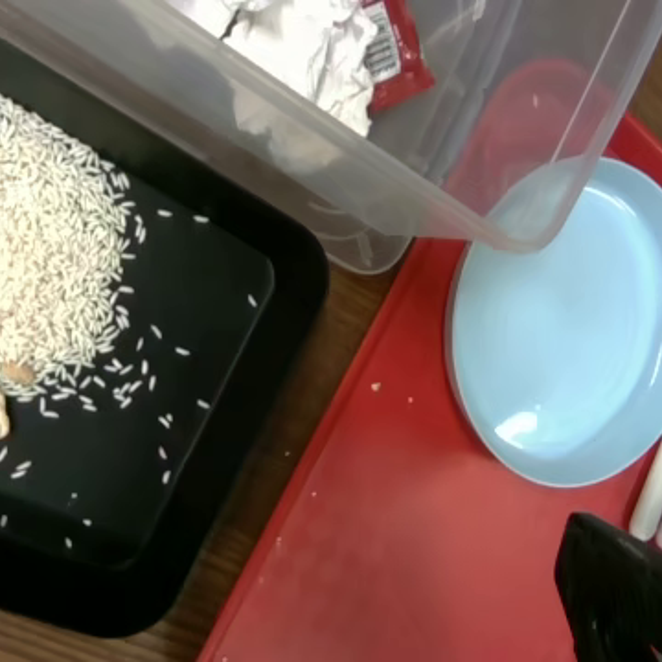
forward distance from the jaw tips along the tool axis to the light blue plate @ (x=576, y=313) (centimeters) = 25.1
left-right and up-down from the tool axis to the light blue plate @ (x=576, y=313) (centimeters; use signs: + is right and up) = (+17.9, -7.2)
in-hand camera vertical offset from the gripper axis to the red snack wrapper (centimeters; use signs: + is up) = +6.2
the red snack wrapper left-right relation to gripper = right
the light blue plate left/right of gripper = right
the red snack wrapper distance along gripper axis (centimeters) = 24.1
